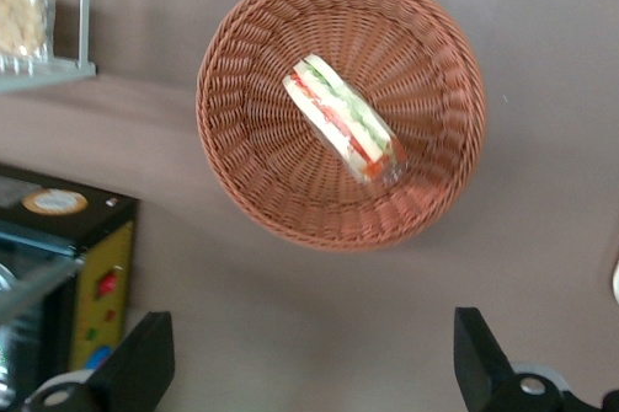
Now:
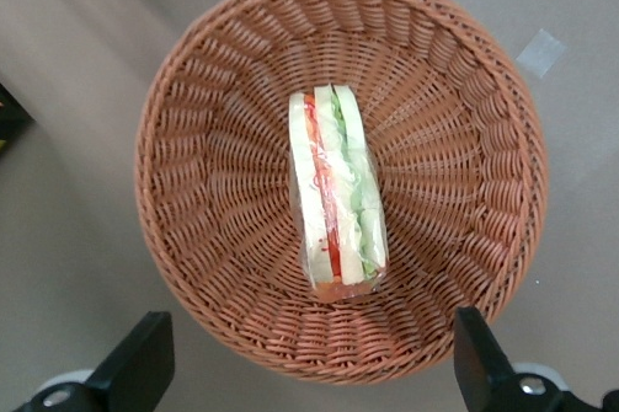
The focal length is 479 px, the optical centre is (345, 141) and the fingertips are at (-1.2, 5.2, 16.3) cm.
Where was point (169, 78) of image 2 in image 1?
[205, 96]
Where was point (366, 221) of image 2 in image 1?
[366, 122]
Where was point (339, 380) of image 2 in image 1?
[417, 228]
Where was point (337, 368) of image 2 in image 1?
[412, 222]
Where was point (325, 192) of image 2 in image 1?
[335, 121]
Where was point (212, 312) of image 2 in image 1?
[320, 237]
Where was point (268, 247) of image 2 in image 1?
[329, 182]
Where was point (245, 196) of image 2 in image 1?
[295, 160]
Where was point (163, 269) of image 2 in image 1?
[274, 231]
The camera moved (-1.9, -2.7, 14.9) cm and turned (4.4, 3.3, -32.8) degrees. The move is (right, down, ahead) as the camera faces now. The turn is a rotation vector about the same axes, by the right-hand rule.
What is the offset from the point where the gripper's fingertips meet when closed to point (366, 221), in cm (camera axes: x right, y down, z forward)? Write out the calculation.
Match in image 1: (366, 122)
Lens distortion: small
With the camera's turn undone = (366, 122) rotated by (-4.4, -3.3, 32.8) degrees = (337, 164)
Disparity in y = 164 - 221 = -57 px
Pixels from centre = 164 - 141 = 23 px
Depth = (focal length * move down - pixels from centre * move ahead) / disparity = (479 * (-2.7) - 23 * 14.9) / (-57) = (-1293.3 - 342.7) / (-57) = -1636 / (-57) = 28.7 cm
Right of the camera = (x - centre x) * depth / focal length = (366 - 345) * 28.7 / 479 = 1.3 cm
Down from the camera = (y - centre y) * depth / focal length = (221 - 141) * 28.7 / 479 = 4.8 cm
Offset = (right, down, depth) - fingertips = (1.3, 4.8, 28.7) - (-1.2, 5.2, 16.3) = (2.5, -0.4, 12.4) cm
Is that point where the fingertips would close? no
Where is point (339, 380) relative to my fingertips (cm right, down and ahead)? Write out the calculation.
Match in image 1: (417, 228)
Lens distortion: small
With the camera's turn undone = (417, 228) rotated by (-4.4, -3.3, 32.8) degrees = (322, 282)
Disparity in y = 282 - 380 = -98 px
Pixels from centre = 282 - 141 = 141 px
Depth = (focal length * move down - pixels from centre * move ahead) / disparity = (479 * (-2.7) - 141 * 14.9) / (-98) = (-1293.3 - 2100.9) / (-98) = -3394.2 / (-98) = 34.6 cm
Right of the camera: about -0.5 cm
Down from the camera: about 17.4 cm
Offset = (right, down, depth) - fingertips = (-0.5, 17.4, 34.6) - (-1.2, 5.2, 16.3) = (0.7, 12.2, 18.3) cm
Is that point where the fingertips would close? no
